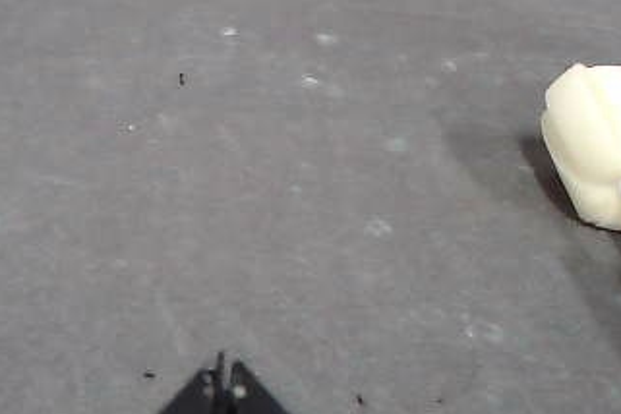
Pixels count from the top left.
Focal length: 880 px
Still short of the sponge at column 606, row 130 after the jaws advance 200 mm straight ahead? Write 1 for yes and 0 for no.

1

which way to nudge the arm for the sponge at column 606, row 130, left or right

Right.

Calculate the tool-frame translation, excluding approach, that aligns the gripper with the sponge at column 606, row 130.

Right by 172 mm / down by 32 mm.

